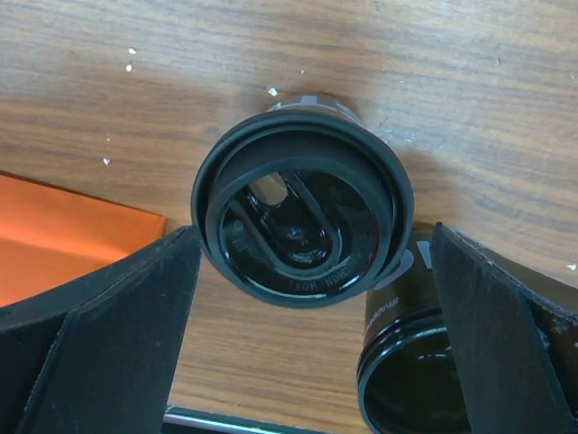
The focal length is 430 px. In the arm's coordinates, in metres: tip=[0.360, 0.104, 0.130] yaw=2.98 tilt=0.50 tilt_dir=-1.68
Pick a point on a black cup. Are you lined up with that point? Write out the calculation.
Black cup: pixel (409, 390)
Going straight down, the gripper lands at: (314, 213)
Gap right in the picture ≈ 0.050 m
Gap up in the picture ≈ -0.122 m
Picture right, in the arm's axes = (cos(yaw), sin(yaw)) = (cos(2.98), sin(2.98)) = (-0.987, 0.161)
Picture up, in the arm's axes = (-sin(yaw), cos(yaw)) = (-0.161, -0.987)
Move = gap right * picture right + gap up * picture up = 0.050 * (-0.987, 0.161) + (-0.122) * (-0.161, -0.987) = (-0.030, 0.128) m
Goal = tip + move = (0.360, 0.104) + (-0.030, 0.128) = (0.330, 0.232) m
Length of the move = sqrt((-0.030)^2 + 0.128^2) = 0.131 m
Lined up (within 0.02 m)? 0.131 >= 0.02, so no
